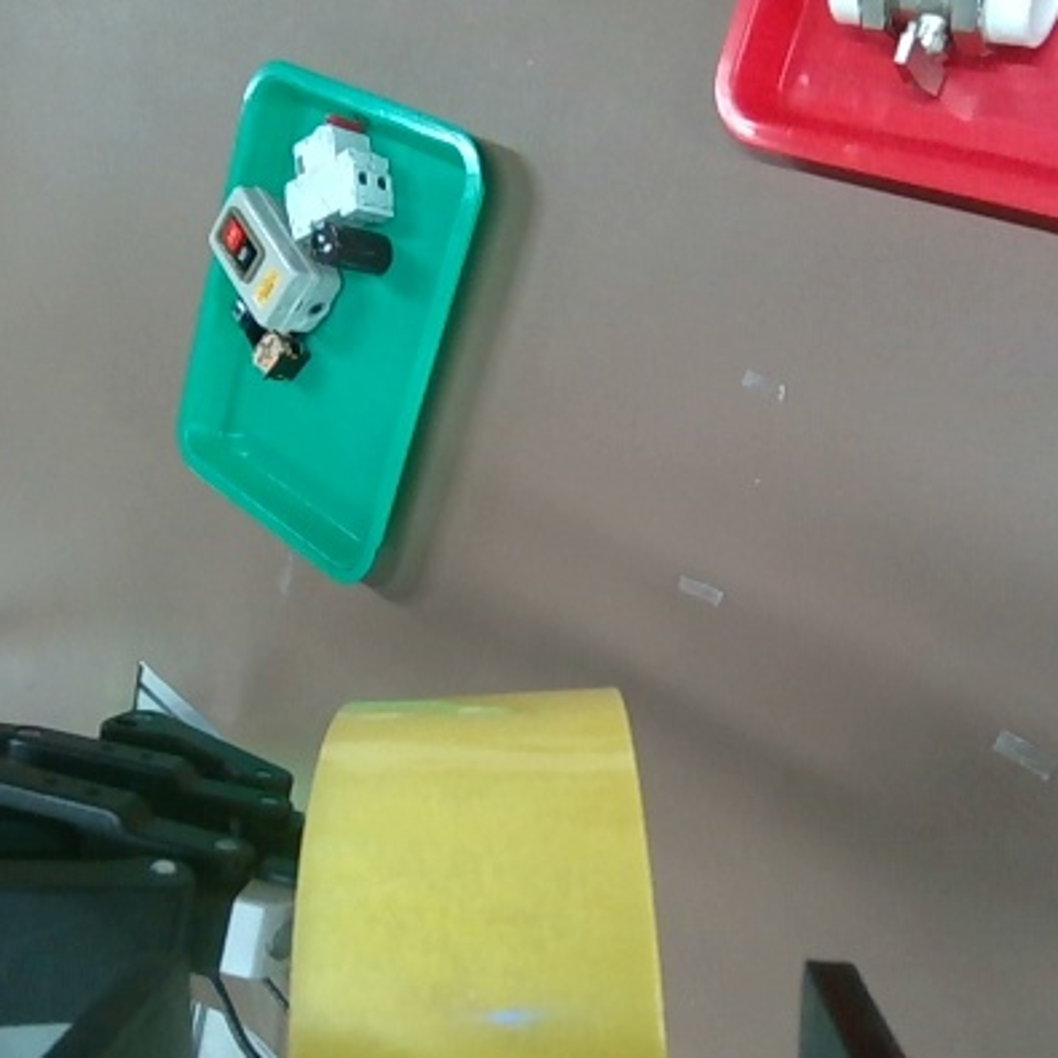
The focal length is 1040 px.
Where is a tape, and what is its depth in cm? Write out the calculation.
Pixel: (475, 1037)
Edge pixels: (293, 979), (657, 967)
Size in pixels = √((657 − 293)² + (979 − 967)²) = 364 px
True size ≈ 5.1 cm
Distance from the camera = focal length × true size / size in pixels = 1040 × 5.1 / 364 = 14.6 cm
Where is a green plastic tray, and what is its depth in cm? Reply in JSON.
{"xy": [309, 454], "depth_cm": 83.5}
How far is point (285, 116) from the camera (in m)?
0.79
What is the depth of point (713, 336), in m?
0.61
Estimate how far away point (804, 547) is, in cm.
59.2
